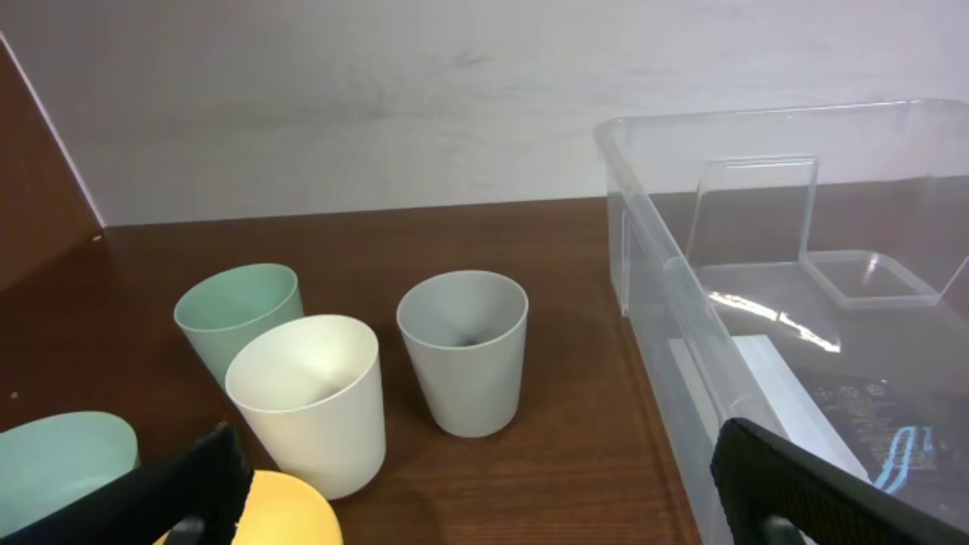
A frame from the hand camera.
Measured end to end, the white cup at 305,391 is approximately 100 mm.
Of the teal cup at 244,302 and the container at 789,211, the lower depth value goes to the teal cup.
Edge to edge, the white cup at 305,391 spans 67 mm.
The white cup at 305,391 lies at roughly 302 mm from the camera.
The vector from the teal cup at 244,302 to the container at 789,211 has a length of 451 mm.
